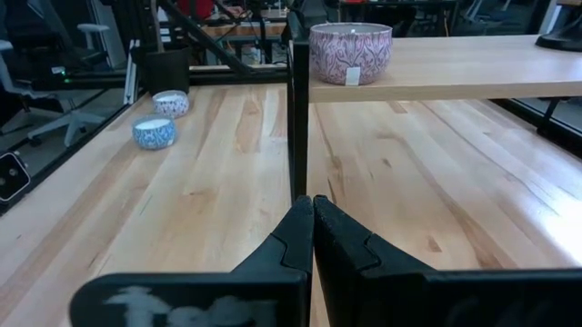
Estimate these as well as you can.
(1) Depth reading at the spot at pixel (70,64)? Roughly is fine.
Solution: The spot at pixel (70,64) has a depth from the camera of 709 millimeters.
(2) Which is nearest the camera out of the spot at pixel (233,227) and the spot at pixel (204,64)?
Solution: Of the spot at pixel (233,227) and the spot at pixel (204,64), nearest the camera position is the spot at pixel (233,227).
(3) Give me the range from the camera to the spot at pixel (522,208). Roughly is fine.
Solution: In camera coordinates, the spot at pixel (522,208) has a depth of 315 millimeters.
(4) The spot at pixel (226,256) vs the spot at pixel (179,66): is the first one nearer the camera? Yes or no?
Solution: Yes
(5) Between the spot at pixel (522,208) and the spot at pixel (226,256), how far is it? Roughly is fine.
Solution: The real-world distance between the spot at pixel (226,256) and the spot at pixel (522,208) is approximately 314 millimeters.
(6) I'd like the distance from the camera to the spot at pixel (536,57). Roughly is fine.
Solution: The estimated depth of the spot at pixel (536,57) from the camera is 283 millimeters.
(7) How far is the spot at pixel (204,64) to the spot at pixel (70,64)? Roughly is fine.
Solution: A straight line from the spot at pixel (204,64) to the spot at pixel (70,64) would be 314 millimeters long.
